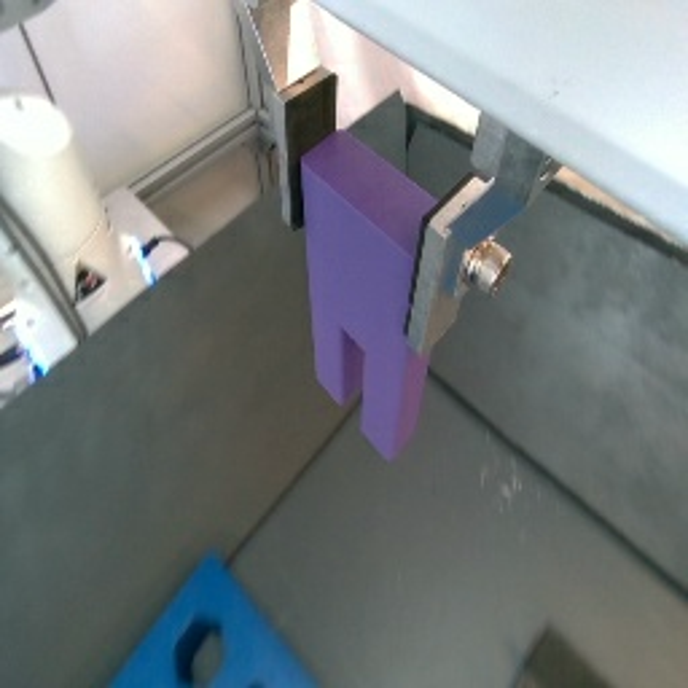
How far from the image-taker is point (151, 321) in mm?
381

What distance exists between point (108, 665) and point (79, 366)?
7.69 inches

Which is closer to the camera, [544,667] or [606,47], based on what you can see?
[606,47]

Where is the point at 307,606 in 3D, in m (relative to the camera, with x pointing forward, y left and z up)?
(0.402, 0.027, -0.186)

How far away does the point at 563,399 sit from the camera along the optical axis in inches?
17.60

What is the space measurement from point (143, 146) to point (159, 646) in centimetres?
66.2

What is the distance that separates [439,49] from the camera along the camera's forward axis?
3.05 inches

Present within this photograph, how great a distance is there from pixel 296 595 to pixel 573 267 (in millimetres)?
382

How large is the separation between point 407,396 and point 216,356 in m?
0.279

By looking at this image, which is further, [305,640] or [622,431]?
[622,431]

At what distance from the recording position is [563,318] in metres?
0.449

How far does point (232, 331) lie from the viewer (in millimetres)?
422

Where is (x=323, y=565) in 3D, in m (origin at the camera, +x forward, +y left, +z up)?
(0.420, 0.012, -0.164)

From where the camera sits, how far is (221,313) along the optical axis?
41.6cm

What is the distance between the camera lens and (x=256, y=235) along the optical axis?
1.430 feet

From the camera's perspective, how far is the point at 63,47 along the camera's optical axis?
623 millimetres

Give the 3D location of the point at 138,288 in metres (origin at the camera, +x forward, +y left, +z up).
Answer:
(0.514, 0.242, 0.054)

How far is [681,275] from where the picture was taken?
15.72 inches

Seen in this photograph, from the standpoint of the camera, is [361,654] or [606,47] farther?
[361,654]

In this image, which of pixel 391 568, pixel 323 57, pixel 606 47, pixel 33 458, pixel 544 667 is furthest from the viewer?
pixel 323 57

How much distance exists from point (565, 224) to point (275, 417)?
1.142 feet

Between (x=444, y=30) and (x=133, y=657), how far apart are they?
0.396 meters

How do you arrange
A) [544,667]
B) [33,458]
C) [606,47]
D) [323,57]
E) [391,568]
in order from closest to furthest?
[606,47] < [33,458] < [544,667] < [391,568] < [323,57]
